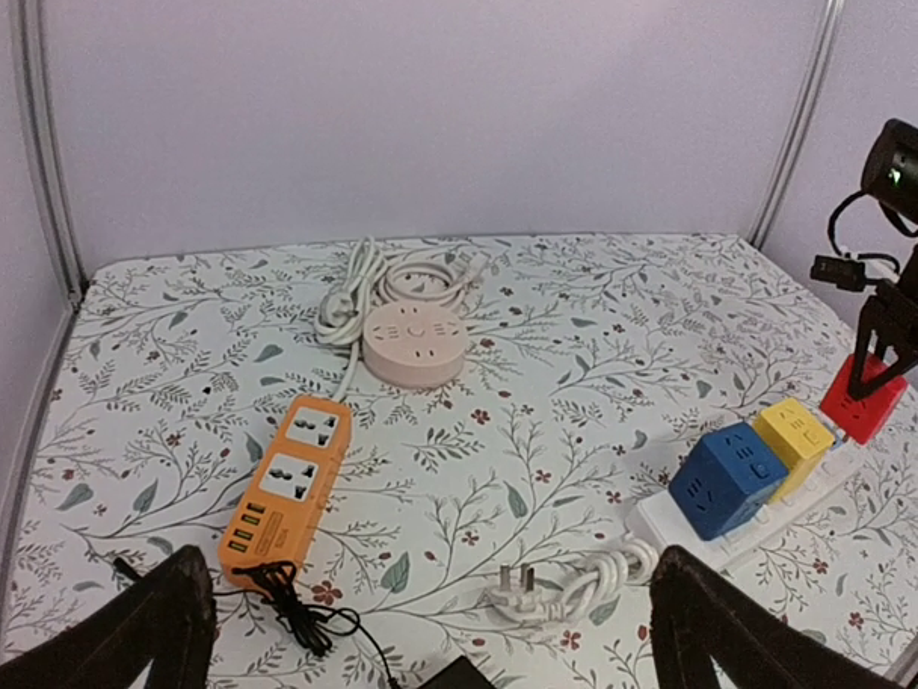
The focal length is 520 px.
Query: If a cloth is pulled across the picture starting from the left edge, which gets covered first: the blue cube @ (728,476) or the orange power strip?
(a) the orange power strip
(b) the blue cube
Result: (a) the orange power strip
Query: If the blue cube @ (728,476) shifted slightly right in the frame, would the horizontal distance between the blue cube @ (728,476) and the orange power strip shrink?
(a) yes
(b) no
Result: (b) no
